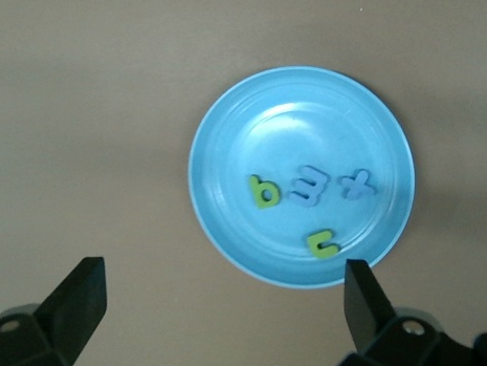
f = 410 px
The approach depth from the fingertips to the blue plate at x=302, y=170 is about 20.8 cm.
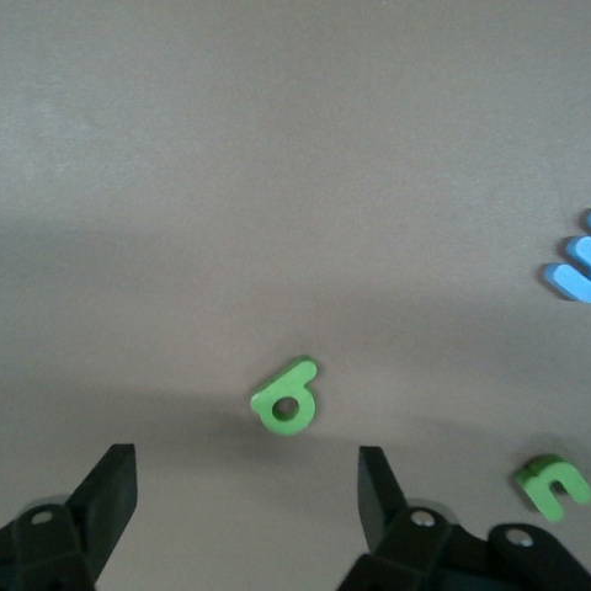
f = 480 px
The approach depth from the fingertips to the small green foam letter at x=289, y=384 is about 3.6 cm.
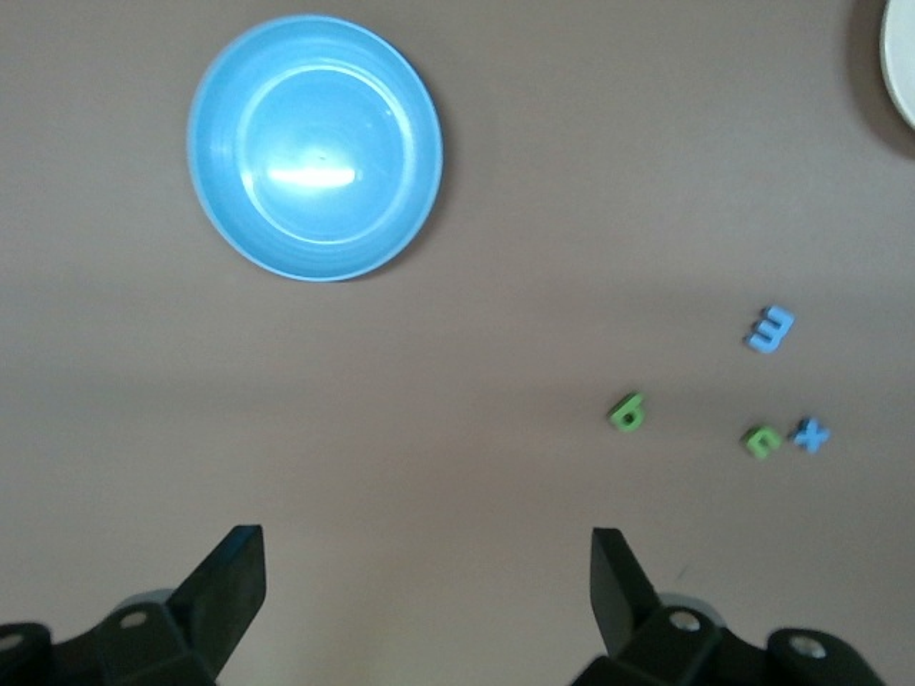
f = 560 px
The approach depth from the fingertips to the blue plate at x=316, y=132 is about 30.3 cm.
